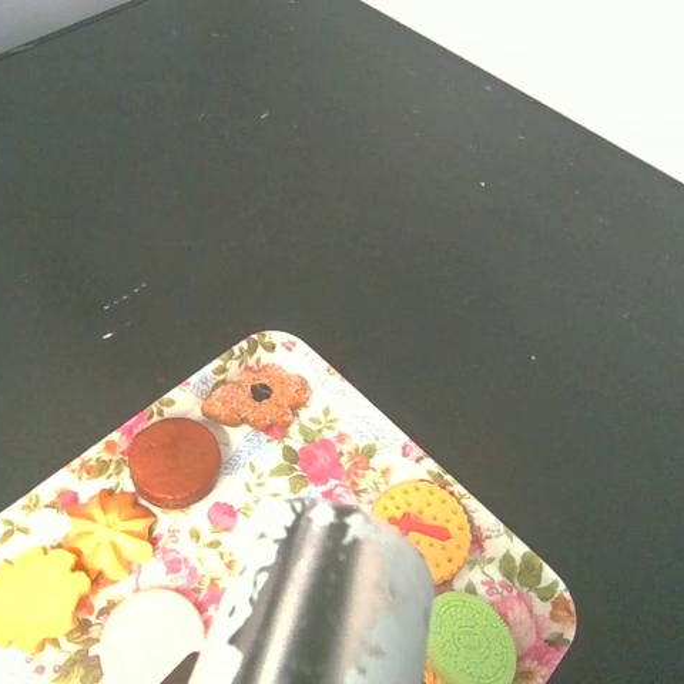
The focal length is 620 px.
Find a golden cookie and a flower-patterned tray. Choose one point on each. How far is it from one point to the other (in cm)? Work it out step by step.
Golden cookie: pixel (415, 505), depth ≈ 29.4 cm
Flower-patterned tray: pixel (344, 455), depth ≈ 32.2 cm
Difference in the image plane ≈ 3.7 cm
Depth difference = 32.2 − 29.4 = 2.8 cm
Distance = √(difference in the image plane² + depth difference²) = √(3.7² + 2.8²) = 4.6 cm
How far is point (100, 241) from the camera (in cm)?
39.5
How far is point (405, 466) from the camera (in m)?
0.32
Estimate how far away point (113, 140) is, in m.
0.45
